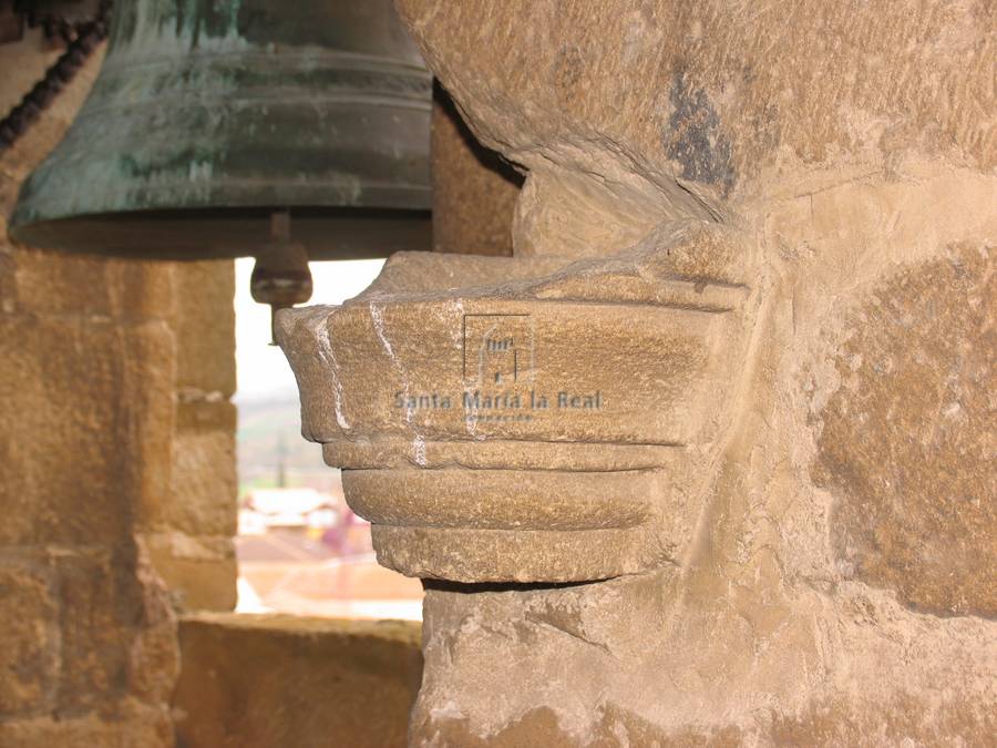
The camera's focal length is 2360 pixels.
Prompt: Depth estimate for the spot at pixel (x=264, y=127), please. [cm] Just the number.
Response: 397.0

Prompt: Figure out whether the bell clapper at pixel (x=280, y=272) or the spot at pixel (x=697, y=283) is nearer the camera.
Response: spot at pixel (x=697, y=283)

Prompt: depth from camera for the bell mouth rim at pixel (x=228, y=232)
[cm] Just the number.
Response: 453.7

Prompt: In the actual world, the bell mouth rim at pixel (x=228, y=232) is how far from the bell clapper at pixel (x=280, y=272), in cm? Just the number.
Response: 34.6

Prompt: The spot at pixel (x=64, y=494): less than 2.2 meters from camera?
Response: No

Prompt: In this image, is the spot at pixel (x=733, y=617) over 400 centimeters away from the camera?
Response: No

